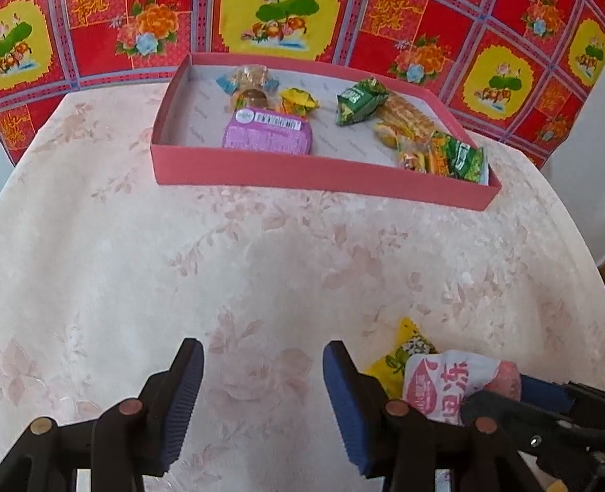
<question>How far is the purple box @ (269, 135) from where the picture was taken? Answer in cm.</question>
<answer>I'd estimate 20 cm.</answer>
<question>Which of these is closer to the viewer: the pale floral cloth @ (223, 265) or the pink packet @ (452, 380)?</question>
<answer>The pink packet, it seems.</answer>
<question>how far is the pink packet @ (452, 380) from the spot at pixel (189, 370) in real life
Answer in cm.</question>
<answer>The distance is about 11 cm.</answer>
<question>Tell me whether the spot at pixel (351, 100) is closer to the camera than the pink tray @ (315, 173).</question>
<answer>no</answer>
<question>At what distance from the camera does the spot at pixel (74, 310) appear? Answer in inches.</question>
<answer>Somewhere near 5 in.</answer>
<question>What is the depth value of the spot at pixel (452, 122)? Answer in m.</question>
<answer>Depth: 0.30 m.</answer>
